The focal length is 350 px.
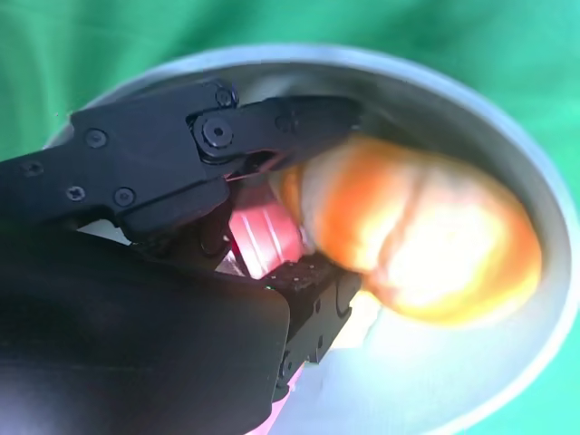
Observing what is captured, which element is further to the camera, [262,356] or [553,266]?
[553,266]

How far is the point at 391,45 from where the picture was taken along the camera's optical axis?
0.528ft

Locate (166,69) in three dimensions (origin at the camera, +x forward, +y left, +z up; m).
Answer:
(0.124, 0.045, 0.052)

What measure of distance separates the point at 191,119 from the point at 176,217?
0.097 feet

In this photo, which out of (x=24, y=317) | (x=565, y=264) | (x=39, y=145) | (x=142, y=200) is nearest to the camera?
(x=24, y=317)

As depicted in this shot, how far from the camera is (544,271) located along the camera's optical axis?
0.165 metres

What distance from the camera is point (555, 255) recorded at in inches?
6.16

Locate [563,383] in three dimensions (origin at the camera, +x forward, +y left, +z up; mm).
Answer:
(289, -223, -139)

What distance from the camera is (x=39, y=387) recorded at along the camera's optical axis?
61 millimetres

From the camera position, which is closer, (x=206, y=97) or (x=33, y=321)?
(x=33, y=321)

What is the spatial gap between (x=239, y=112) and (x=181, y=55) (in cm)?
7.8

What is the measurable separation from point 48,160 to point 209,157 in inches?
1.60

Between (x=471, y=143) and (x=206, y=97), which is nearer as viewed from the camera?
(x=206, y=97)

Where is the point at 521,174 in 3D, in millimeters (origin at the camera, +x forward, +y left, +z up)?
(149, -97, 18)

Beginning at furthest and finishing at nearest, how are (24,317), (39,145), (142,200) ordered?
1. (39,145)
2. (142,200)
3. (24,317)

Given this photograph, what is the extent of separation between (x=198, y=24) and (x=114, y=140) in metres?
0.093

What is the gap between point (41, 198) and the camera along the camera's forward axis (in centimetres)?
8.4

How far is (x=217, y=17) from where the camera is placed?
0.513 feet

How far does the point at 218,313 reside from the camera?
84mm

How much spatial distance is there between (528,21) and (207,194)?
16.1 cm

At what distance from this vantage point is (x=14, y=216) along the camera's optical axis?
0.264 ft

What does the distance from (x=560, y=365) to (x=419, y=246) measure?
22.8 cm

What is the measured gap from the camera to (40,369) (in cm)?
6.2
